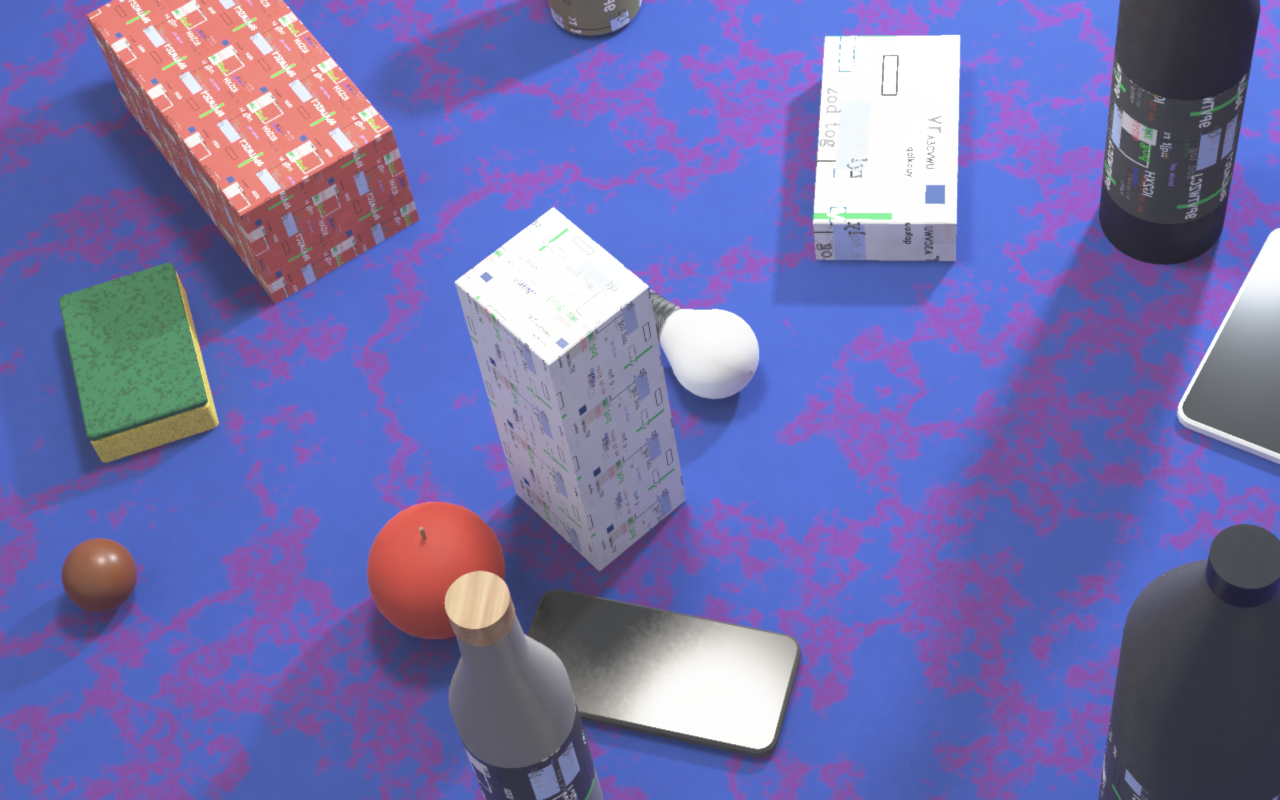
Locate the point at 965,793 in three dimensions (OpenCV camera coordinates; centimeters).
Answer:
(17.3, 20.9, 118.9)

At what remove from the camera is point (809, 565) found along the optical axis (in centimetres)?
127.6

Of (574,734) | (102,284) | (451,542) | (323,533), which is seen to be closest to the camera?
(574,734)

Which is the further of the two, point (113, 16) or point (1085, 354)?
point (113, 16)

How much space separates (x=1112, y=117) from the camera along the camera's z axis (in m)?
1.303

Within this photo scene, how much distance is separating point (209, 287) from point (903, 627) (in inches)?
19.89

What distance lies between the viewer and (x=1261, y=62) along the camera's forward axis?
144.9 centimetres

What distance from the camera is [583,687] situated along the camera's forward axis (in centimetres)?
123.9

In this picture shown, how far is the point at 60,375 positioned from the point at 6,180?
176mm

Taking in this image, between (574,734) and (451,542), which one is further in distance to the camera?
(451,542)

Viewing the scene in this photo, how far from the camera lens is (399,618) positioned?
1236 mm

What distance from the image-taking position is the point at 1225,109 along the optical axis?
1.259 meters

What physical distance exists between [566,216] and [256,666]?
35.8 centimetres

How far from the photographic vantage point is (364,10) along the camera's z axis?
1.563m

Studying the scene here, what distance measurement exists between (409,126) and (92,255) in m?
0.225

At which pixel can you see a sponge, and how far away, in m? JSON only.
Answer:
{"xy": [137, 363], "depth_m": 1.371}

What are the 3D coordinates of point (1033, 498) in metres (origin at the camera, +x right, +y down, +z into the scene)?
(0.226, 0.057, 1.285)

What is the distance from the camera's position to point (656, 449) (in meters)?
1.247
